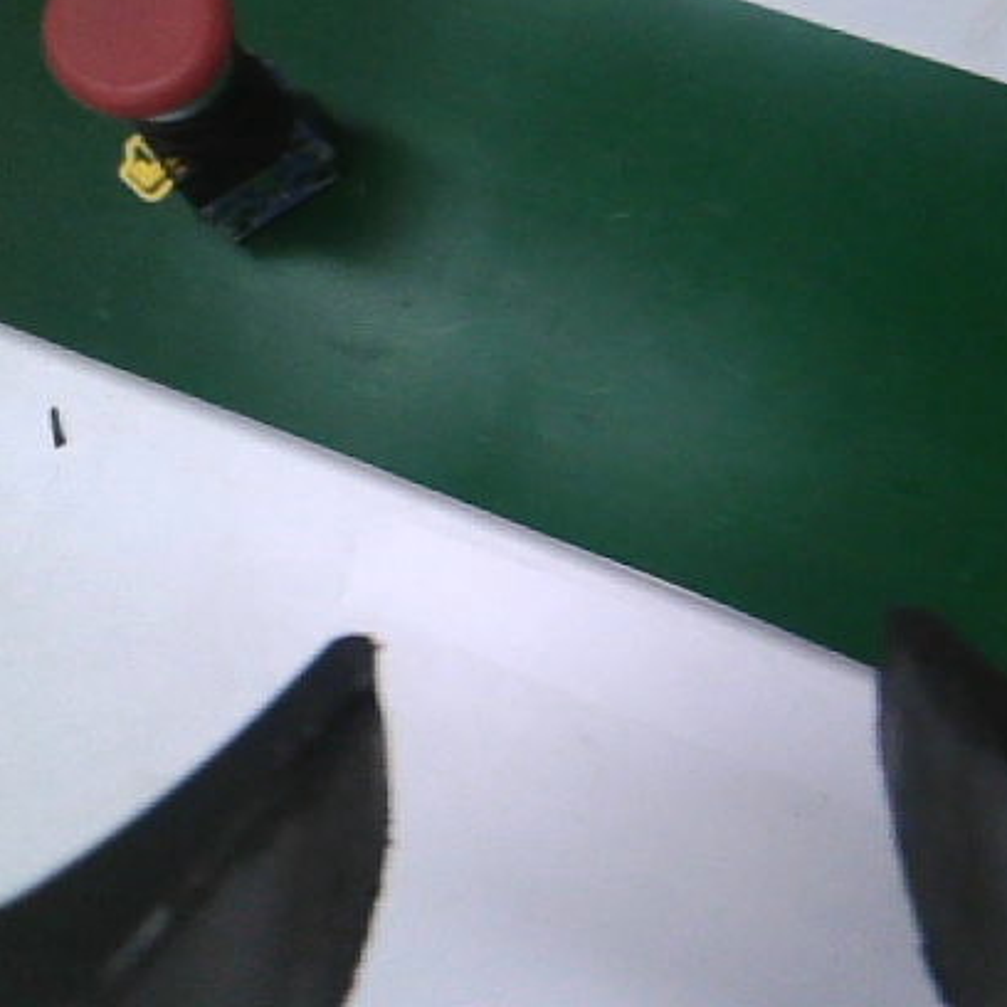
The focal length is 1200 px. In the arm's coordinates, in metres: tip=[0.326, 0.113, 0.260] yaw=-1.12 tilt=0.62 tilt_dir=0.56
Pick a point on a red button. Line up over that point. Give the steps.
Red button: pixel (174, 70)
Where the gripper would land: (711, 708)
Offset right in the picture ≈ -0.092 m
Offset up in the picture ≈ 0.122 m
Picture right, in the arm's axes = (cos(yaw), sin(yaw)) = (cos(-1.12), sin(-1.12)) = (0.436, -0.900)
Picture up, in the arm's axes = (-sin(yaw), cos(yaw)) = (0.900, 0.436)
Move = offset right · picture right + offset up · picture up = -0.092 · (0.436, -0.900) + 0.122 · (0.900, 0.436) = (0.070, 0.136) m
New position = tip + move = (0.326, 0.113) + (0.070, 0.136) = (0.396, 0.249) m
Length of the move = √(0.070² + 0.136²) = 0.153 m
Lined up to begin with (within 0.02 m)? 0.153 ≥ 0.02, so no
